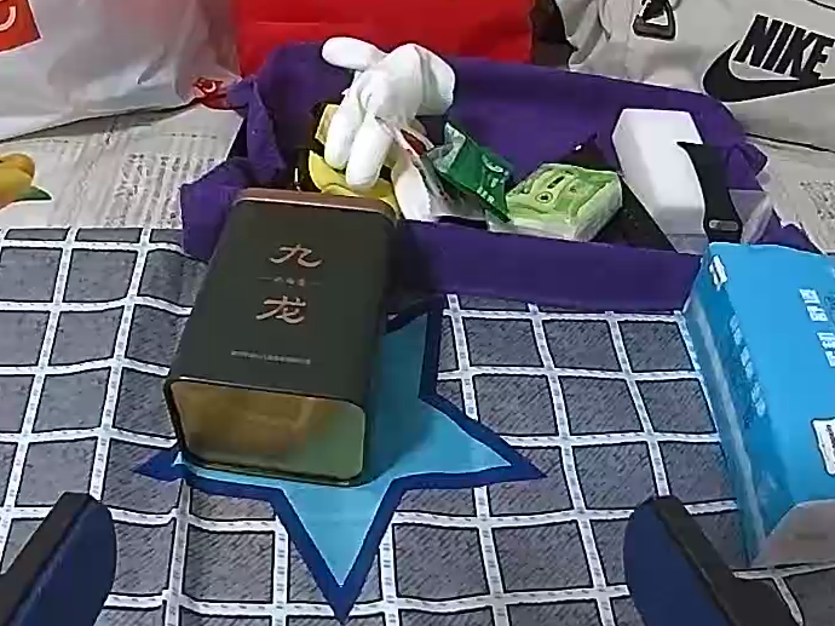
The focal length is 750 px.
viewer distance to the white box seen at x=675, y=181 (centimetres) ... 41
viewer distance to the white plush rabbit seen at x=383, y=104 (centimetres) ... 39
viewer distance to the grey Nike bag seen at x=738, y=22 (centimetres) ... 49
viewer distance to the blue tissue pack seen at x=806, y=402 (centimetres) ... 28
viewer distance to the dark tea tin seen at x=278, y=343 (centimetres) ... 29
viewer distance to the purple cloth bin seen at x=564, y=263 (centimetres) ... 38
